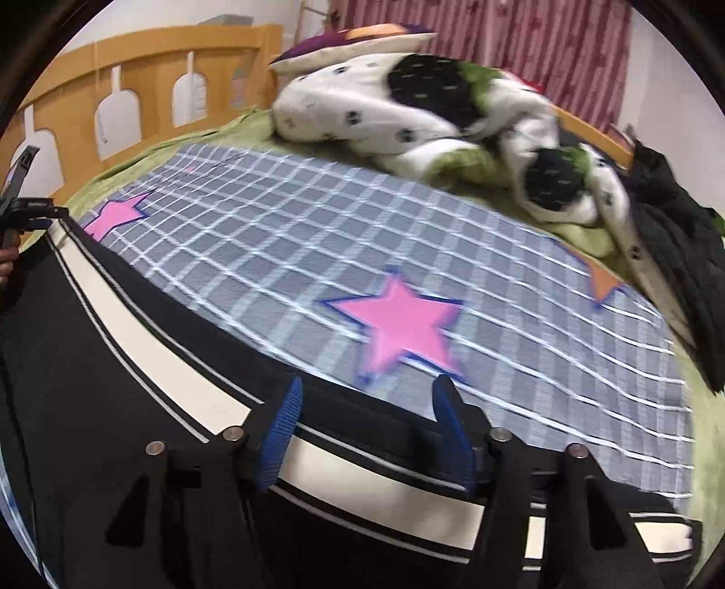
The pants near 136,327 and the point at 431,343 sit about 24.2 centimeters from each other.
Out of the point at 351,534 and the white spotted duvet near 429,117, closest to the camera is the point at 351,534.
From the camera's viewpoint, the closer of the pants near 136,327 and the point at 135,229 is the pants near 136,327.
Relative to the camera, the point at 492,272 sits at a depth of 28.1 centimeters.
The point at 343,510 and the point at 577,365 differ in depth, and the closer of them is the point at 343,510.
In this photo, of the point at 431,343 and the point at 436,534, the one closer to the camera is the point at 436,534.
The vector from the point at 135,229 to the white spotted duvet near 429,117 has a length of 46.5 centimeters.
